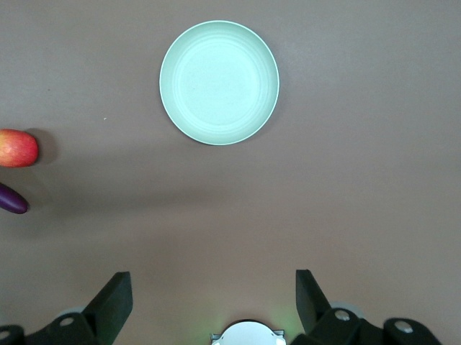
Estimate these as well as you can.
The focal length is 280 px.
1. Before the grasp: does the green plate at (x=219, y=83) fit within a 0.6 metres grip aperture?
yes
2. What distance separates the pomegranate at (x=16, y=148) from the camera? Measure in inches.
approximately 20.3 inches
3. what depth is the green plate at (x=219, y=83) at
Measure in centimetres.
approximately 54.0 centimetres
